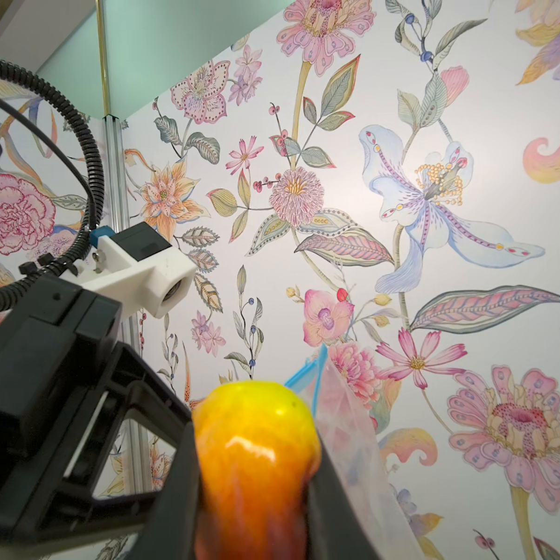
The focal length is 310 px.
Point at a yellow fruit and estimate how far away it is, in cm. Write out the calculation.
Pixel: (255, 426)
Endpoints: (200, 470), (316, 470)
Apparent size = 316 - 200 = 116 px
Physical size ~ 2.6 cm
Depth = focal length * physical size / apparent size = 310 * 2.6 / 116 = 6.9 cm
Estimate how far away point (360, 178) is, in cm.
47.0
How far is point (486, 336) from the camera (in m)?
0.386
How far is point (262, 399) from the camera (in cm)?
7.4
